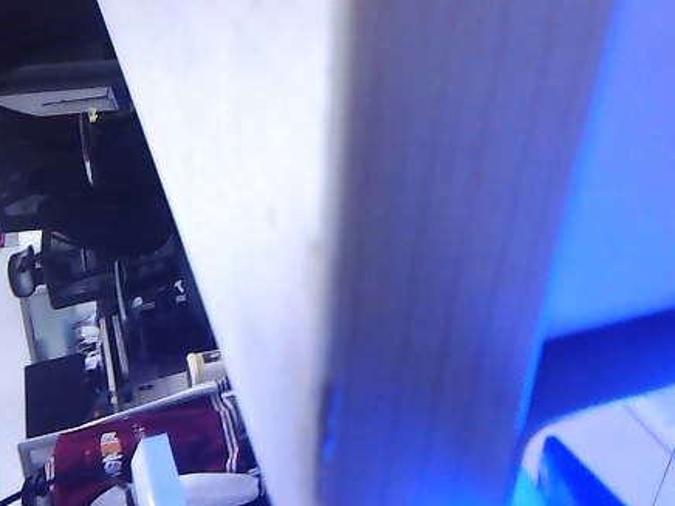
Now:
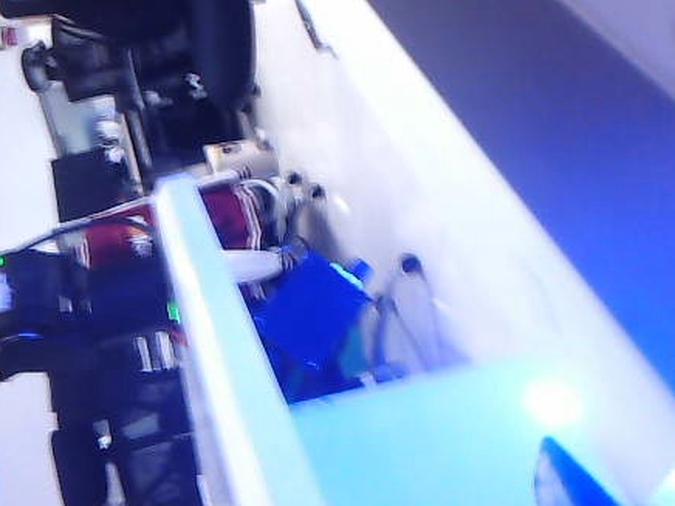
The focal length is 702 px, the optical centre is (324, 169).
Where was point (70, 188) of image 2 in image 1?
[41, 398]
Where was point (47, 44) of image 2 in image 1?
[36, 249]
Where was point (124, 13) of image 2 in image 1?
[115, 228]
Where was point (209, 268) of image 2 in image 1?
out of view
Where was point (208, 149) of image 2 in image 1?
[189, 358]
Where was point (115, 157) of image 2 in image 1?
[91, 363]
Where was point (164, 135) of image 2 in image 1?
[145, 340]
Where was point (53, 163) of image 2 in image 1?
[27, 370]
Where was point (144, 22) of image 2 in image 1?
[133, 236]
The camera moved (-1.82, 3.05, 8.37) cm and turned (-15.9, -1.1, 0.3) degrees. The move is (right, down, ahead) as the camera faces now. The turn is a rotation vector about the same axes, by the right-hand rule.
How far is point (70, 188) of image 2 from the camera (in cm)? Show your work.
Match in image 1: (41, 398)
Lens distortion: small
Without the rotation = (41, 398) rotated by (15.9, 1.1, -0.3) degrees = (71, 196)
Disparity in y = 196 - 188 = 8 px, too small to triangulate
Depth ≈ 363.9 cm
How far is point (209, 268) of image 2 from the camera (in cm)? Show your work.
Match in image 1: out of view, so can't triangulate
Depth ≈ 42.8 cm
